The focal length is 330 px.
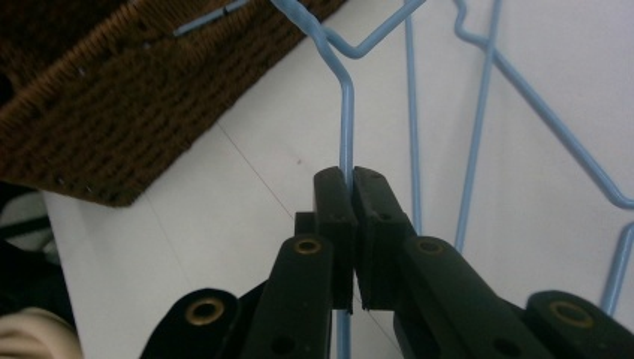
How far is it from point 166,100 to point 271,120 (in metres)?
0.082

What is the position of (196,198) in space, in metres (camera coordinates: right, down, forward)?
(-0.099, 0.016, 0.268)

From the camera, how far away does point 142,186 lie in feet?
0.941

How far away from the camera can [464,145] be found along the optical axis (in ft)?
0.660

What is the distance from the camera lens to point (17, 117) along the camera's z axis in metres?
0.194

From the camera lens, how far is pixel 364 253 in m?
0.079

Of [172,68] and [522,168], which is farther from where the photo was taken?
[172,68]

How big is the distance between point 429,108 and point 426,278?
0.590 feet

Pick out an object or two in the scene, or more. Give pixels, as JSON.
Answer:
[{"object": "blue hanger", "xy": [346, 112]}]

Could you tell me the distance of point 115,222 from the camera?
0.294 metres

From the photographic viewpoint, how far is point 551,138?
0.605 feet

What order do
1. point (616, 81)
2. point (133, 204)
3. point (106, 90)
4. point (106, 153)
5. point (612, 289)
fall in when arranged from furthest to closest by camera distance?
point (133, 204)
point (106, 153)
point (106, 90)
point (616, 81)
point (612, 289)

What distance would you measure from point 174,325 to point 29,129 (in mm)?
226

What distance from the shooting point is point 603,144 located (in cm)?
17.3

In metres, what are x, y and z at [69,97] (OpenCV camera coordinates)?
(-0.157, -0.051, 0.205)

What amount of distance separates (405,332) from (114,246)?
293 millimetres

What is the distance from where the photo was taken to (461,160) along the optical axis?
199 mm

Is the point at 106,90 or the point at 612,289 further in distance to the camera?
the point at 106,90
